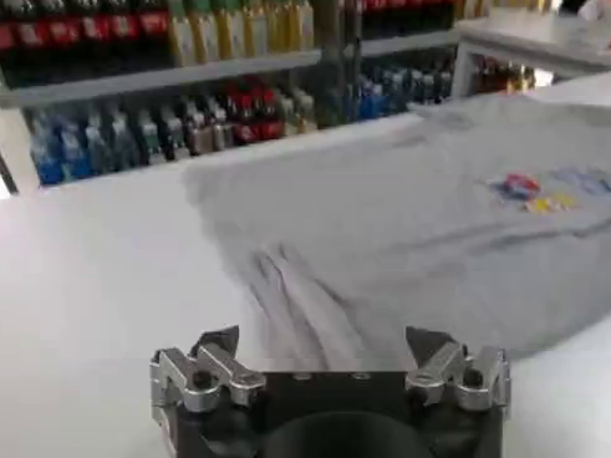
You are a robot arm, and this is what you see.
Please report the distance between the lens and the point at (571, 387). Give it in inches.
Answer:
~9.2 in
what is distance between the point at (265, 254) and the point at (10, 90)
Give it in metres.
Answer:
~1.022 m
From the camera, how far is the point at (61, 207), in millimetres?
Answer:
~417 mm
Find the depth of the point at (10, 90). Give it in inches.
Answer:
~39.3 in
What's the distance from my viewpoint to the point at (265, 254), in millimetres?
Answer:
~344 mm
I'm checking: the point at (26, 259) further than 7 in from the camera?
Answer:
yep
